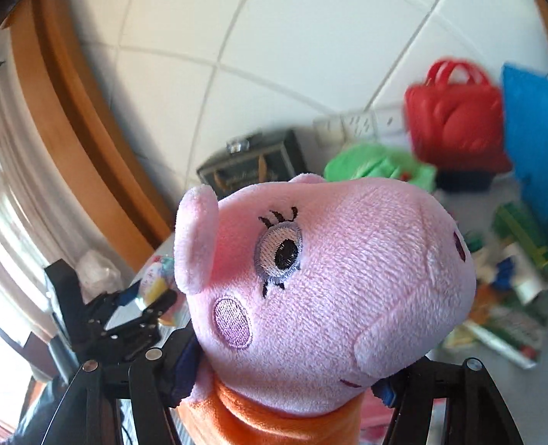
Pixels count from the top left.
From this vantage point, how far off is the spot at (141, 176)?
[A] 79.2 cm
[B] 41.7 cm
[A]
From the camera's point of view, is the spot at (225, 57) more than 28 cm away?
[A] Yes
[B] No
[A]
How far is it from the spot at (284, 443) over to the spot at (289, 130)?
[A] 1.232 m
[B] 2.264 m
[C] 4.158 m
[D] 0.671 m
[D]
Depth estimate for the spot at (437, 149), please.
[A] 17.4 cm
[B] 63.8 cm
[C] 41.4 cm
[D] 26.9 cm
[C]
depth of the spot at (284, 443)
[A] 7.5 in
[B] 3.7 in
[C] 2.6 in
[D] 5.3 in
[C]
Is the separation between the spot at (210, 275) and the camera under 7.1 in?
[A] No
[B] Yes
[B]
